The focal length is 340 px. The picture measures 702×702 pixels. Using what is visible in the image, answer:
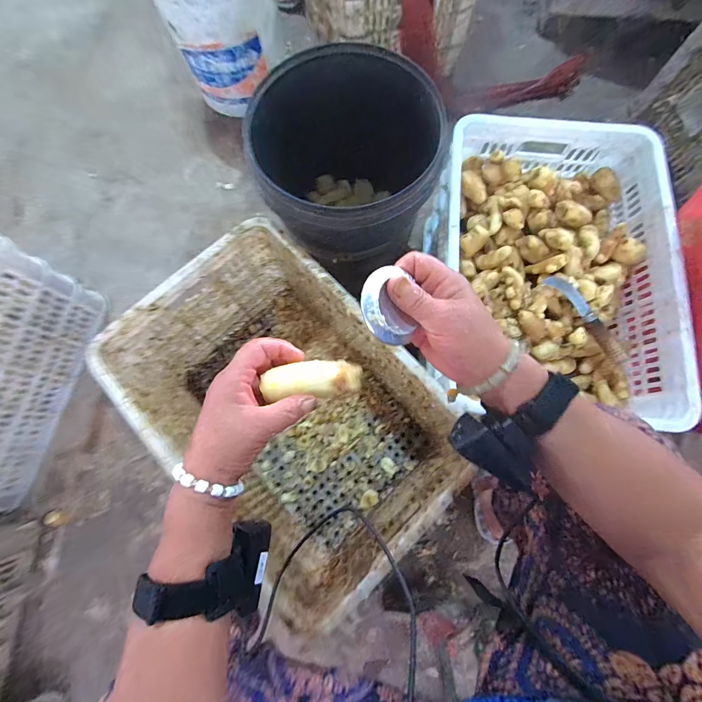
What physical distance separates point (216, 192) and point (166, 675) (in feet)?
3.142

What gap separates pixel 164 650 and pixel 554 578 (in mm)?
368

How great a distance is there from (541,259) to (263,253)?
499mm

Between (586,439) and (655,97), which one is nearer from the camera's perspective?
(586,439)

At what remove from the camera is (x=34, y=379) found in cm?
70.0

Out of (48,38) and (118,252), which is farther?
(48,38)

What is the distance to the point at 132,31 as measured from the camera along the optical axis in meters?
1.001

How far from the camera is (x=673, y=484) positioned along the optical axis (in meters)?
0.249

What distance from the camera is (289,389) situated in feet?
0.944

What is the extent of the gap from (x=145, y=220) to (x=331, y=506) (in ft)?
2.784

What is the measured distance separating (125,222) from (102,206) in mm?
78

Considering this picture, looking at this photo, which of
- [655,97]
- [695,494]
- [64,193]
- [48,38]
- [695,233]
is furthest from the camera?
[48,38]

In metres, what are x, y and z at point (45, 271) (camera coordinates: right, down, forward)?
(-0.603, -0.156, 0.674)

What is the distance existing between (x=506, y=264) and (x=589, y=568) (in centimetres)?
46.7

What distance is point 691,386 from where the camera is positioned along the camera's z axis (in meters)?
0.494

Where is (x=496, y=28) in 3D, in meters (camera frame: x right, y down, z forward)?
(0.451, -0.997, 1.058)

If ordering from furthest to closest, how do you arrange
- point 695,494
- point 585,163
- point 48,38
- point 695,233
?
point 48,38, point 585,163, point 695,233, point 695,494

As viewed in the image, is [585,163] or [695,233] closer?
[695,233]

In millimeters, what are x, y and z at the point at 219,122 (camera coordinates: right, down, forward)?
(-363, -628, 940)

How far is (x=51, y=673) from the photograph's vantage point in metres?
0.667

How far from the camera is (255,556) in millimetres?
306

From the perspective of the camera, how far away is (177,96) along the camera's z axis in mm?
965

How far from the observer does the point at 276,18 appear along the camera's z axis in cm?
80.7
